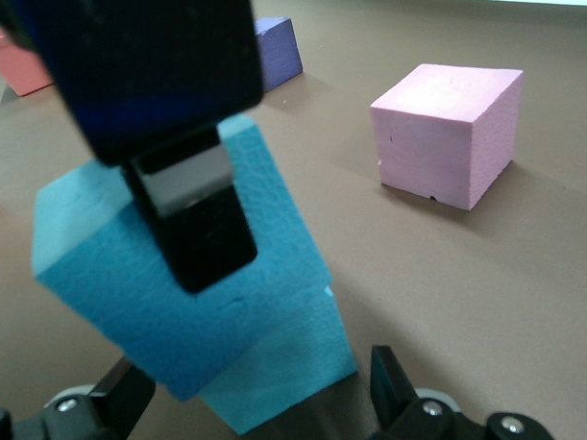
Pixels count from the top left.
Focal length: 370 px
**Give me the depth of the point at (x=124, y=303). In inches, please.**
~3.6 in

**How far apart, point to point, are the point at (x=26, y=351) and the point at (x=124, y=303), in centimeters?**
~20.0 cm

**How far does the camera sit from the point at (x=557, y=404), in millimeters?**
~143 mm

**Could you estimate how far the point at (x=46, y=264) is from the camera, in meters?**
~0.078 m

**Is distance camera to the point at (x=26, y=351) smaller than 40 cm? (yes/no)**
Yes

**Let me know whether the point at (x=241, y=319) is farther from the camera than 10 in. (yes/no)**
No

